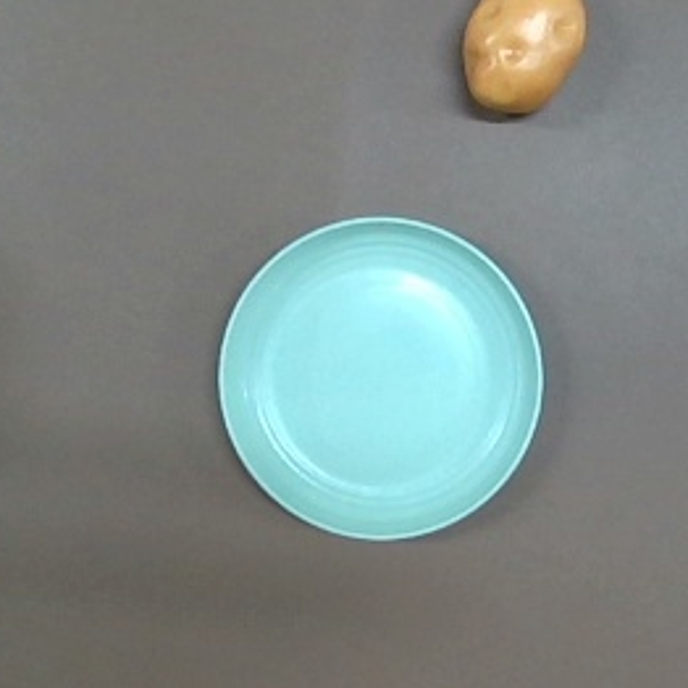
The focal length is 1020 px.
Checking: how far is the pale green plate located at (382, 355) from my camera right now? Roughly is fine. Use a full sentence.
The distance between the lens and the pale green plate located at (382, 355) is 25 inches.
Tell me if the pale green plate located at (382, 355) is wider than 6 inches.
yes
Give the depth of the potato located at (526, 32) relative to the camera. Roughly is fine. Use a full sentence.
The potato located at (526, 32) is at a depth of 23 inches.
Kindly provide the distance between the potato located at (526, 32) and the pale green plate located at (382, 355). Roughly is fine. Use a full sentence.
The Euclidean distance from the potato located at (526, 32) to the pale green plate located at (382, 355) measures 8 inches.
